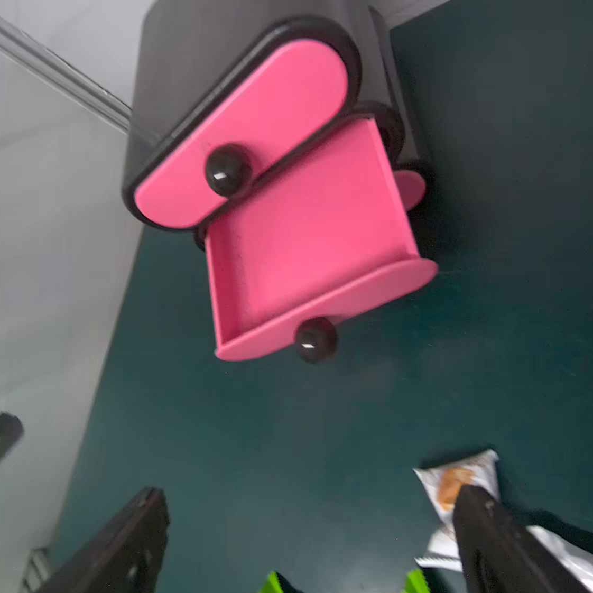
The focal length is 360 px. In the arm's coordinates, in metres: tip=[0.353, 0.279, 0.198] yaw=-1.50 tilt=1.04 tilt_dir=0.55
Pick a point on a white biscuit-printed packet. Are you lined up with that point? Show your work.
White biscuit-printed packet: pixel (473, 470)
Spot straight below the gripper: (482, 493)
Error right in the image ≈ -0.001 m
Error up in the image ≈ 0.013 m
Image right, in the arm's axes = (cos(yaw), sin(yaw)) = (cos(-1.50), sin(-1.50)) = (0.071, -0.997)
Image up, in the arm's axes = (-sin(yaw), cos(yaw)) = (0.997, 0.071)
Move = error right · image right + error up · image up = -0.001 · (0.071, -0.997) + 0.013 · (0.997, 0.071) = (0.013, 0.002) m
New position = tip + move = (0.353, 0.279) + (0.013, 0.002) = (0.366, 0.281) m
Distance to move = √(0.013² + 0.002²) = 0.013 m
Lined up (within 0.02 m)? 0.013 < 0.02, so yes
